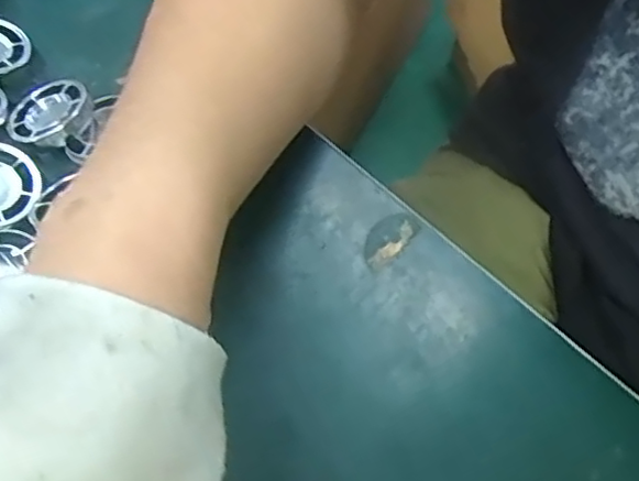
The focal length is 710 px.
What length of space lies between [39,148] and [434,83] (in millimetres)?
1124

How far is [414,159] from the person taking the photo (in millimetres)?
1357

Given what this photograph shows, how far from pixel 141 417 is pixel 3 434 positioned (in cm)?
2.9

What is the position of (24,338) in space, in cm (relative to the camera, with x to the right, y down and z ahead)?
(-6.8, 2.3, 16.7)

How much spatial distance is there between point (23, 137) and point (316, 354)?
0.540 feet

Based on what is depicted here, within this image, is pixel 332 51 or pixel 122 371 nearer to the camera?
pixel 122 371

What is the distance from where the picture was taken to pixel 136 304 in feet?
0.579

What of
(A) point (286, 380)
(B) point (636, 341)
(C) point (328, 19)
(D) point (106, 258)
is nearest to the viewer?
(D) point (106, 258)

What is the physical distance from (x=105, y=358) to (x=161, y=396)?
1.6 cm

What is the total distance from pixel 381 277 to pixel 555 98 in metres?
0.172

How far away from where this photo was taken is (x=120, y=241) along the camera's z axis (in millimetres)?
191

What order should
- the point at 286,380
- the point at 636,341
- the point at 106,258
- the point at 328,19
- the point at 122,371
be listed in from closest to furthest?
the point at 122,371
the point at 106,258
the point at 286,380
the point at 328,19
the point at 636,341

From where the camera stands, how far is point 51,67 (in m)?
0.353

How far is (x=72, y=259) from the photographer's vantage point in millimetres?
190

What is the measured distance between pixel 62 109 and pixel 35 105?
13 millimetres

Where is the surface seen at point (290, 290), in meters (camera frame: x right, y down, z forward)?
(-0.012, 0.021, 0.299)

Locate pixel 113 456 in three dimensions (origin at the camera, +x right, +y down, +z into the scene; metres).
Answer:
(-0.045, 0.047, 0.157)

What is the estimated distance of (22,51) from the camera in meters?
0.346

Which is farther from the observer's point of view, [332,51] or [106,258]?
[332,51]

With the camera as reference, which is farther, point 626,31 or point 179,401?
point 626,31

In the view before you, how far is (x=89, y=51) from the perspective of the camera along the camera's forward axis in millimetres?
364

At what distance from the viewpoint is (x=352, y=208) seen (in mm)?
316

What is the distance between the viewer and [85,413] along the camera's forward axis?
0.157m
